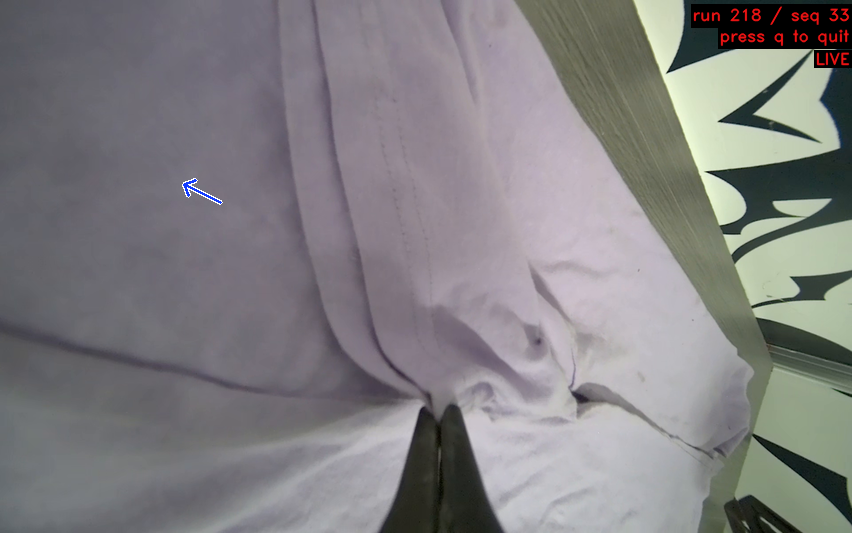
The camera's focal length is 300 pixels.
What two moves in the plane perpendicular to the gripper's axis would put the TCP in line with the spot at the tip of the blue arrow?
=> 6.6 cm to the left and 6.8 cm up
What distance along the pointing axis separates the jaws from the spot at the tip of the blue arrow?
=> 1.9 cm
